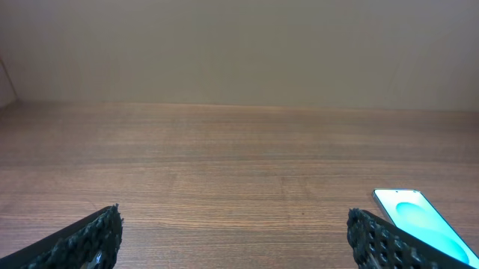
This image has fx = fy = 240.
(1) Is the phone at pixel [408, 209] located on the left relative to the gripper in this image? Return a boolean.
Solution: False
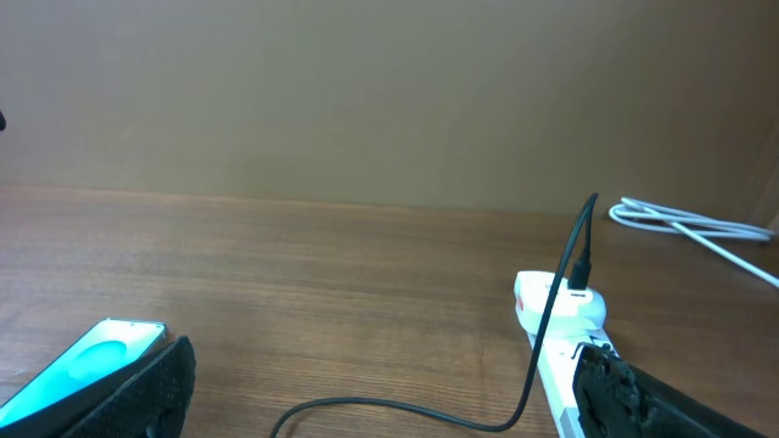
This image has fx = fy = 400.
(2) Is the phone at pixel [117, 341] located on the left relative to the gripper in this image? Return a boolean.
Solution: True
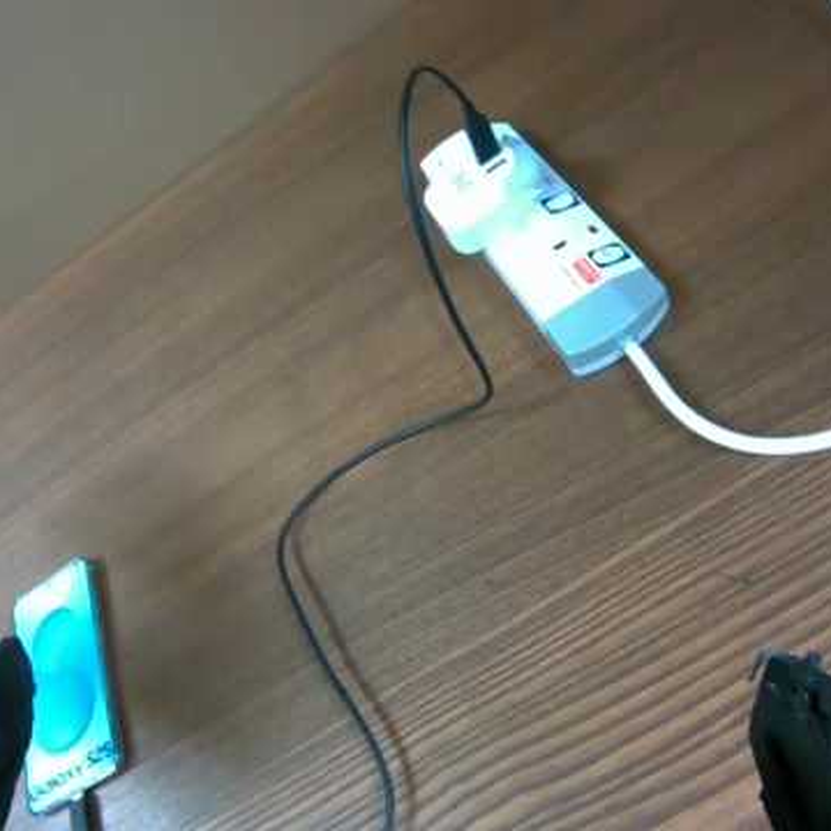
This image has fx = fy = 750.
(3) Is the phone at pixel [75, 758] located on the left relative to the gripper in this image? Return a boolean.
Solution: True
